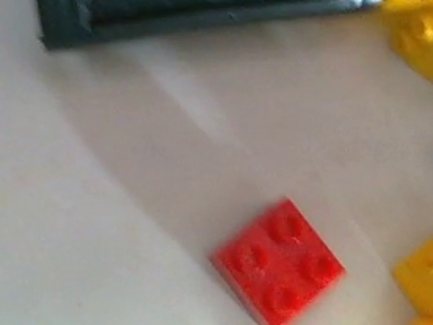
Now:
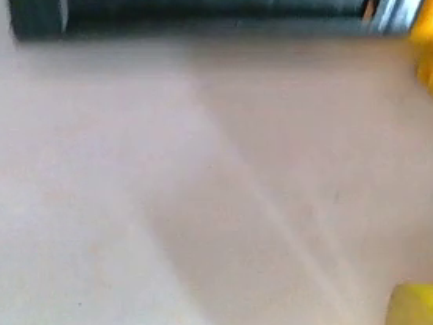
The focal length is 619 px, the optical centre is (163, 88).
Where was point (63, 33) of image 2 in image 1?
[88, 38]
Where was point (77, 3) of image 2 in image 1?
[98, 10]
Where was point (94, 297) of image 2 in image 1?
[136, 273]
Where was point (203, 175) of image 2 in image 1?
[218, 154]
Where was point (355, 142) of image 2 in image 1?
[348, 111]
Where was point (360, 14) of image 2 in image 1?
out of view
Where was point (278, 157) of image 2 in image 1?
[282, 132]
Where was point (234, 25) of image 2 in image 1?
[230, 16]
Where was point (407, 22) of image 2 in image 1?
out of view
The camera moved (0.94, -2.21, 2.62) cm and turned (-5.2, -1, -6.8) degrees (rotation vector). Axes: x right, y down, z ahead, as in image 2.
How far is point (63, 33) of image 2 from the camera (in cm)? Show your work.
Same point in image 1: (88, 38)
Lens distortion: small
Corrected for the turn = (88, 38) rotated by (5.2, 1, 6.8) degrees = (108, -27)
Parallax in y = -27 - 33 = -60 px
Pixels from centre = -27 - 88 = -115 px
Depth = (focal length × move down - pixels from centre × move ahead) / parallax = (619 × (-2.21) - (-115) × 2.62) / (-60) = (-1367.99 - (-301.3)) / (-60) = -1066.69 / (-60) = 17.8 cm
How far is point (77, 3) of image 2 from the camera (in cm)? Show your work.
Same point in image 1: (98, 10)
Lens distortion: small
Corrected for the turn = (98, 10) rotated by (5.2, 1, 6.8) degrees = (121, -54)
Parallax in y = -54 - 3 = -57 px
Pixels from centre = -54 - 88 = -142 px
Depth = (focal length × move down - pixels from centre × move ahead) / parallax = (619 × (-2.21) - (-142) × 2.62) / (-57) = (-1367.99 - (-372.04)) / (-57) = -995.95 / (-57) = 17.5 cm
